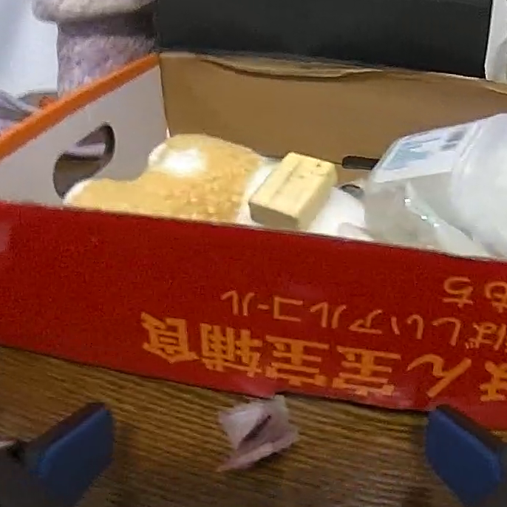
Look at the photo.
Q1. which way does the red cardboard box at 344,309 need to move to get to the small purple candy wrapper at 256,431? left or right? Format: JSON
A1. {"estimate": "left"}

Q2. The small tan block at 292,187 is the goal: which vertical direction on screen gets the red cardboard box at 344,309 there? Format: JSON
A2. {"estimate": "up"}

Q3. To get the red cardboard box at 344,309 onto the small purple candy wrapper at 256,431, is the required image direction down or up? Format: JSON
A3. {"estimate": "down"}

